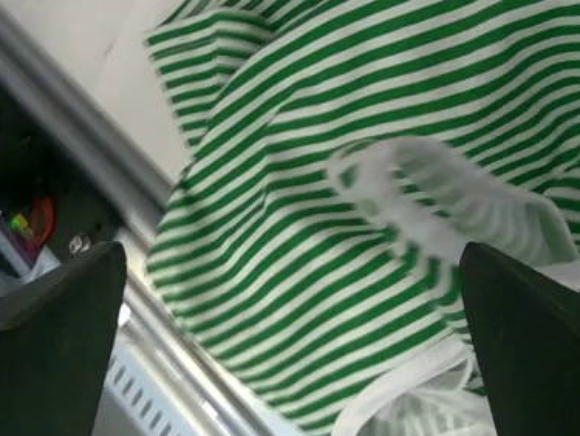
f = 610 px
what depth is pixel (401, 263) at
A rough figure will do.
Around 27 cm
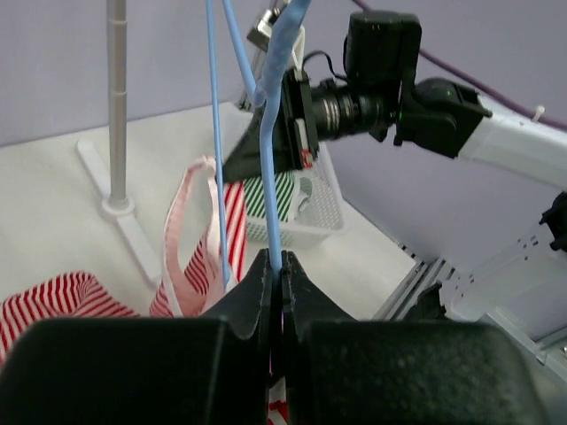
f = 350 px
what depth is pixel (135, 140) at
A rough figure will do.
Around 78 cm
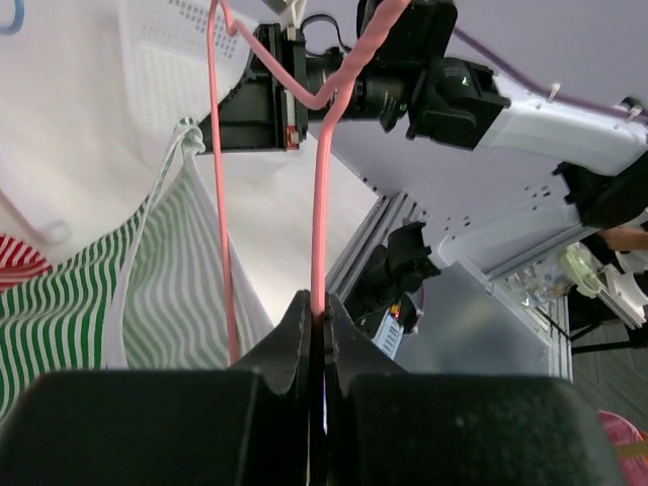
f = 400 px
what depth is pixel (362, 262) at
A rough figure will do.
Around 71 cm
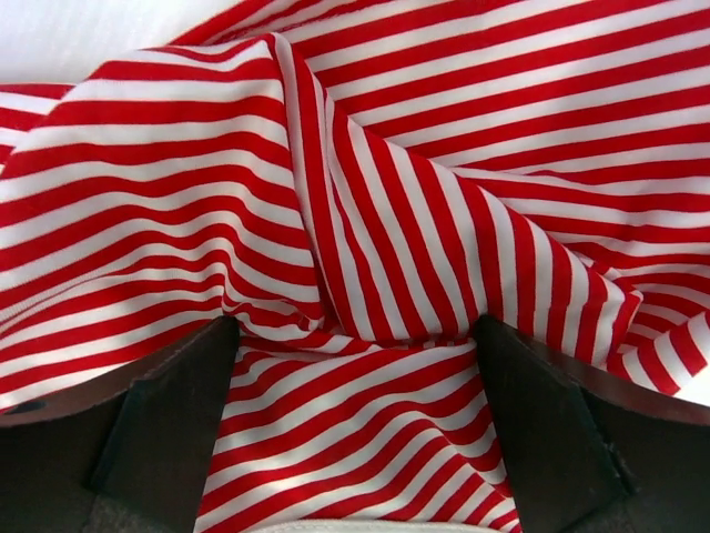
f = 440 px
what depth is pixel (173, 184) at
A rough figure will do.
Around 12 cm
